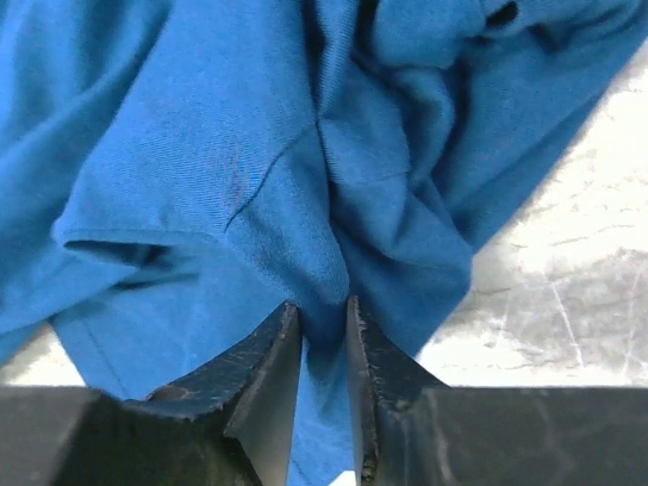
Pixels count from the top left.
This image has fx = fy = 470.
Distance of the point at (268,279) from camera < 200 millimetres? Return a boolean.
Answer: True
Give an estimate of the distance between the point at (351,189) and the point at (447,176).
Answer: Roughly 39 millimetres in a straight line.
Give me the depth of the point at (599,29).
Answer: 126 millimetres from the camera.
